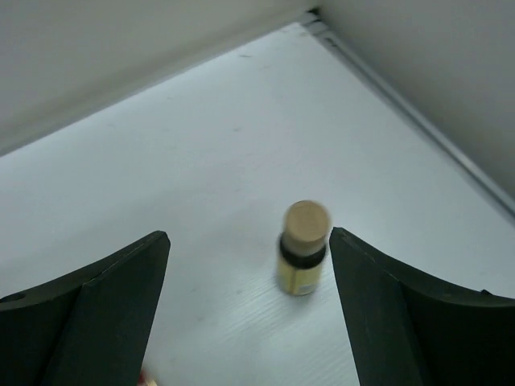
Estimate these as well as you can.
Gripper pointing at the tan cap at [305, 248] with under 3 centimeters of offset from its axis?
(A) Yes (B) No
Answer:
(B)
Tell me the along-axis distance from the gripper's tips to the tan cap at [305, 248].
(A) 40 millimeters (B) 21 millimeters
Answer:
(B)
